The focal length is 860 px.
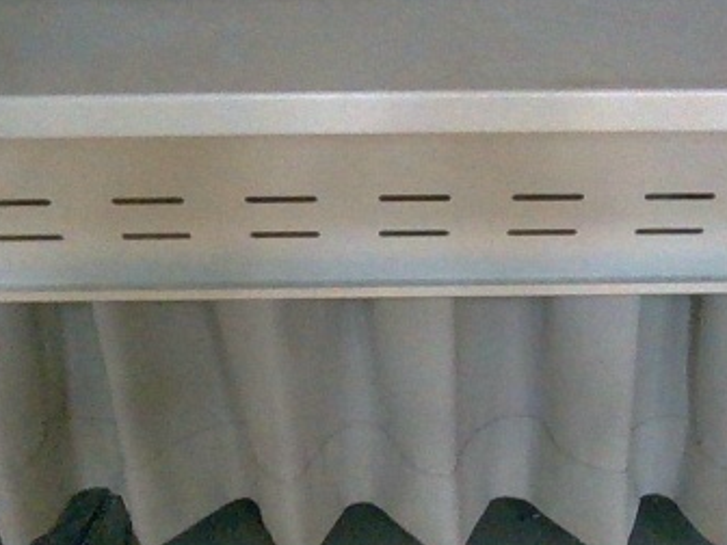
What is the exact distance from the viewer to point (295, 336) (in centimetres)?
72.2

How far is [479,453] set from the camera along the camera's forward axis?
0.774m

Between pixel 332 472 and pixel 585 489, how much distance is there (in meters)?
0.221

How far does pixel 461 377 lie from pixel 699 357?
20.9cm

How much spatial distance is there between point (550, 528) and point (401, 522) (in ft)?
0.420

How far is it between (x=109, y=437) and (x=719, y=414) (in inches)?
21.41

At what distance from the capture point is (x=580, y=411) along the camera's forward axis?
74.8 centimetres

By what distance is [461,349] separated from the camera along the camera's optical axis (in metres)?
0.761

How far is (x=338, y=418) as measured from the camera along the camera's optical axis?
30.93 inches

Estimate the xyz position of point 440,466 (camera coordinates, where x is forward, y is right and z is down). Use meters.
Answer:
(0.756, 0.068, 0.171)

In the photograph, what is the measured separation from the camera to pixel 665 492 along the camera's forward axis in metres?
0.735

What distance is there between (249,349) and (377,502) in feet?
0.570

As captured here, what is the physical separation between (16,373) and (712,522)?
0.595m

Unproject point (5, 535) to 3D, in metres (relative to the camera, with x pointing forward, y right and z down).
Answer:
(0.724, -0.304, 0.224)

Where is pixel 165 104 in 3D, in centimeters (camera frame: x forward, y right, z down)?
(42.3, -9.6, -8.1)

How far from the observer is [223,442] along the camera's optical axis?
0.782 metres

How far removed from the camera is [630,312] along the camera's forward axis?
0.720m

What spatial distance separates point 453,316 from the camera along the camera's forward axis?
2.337 ft
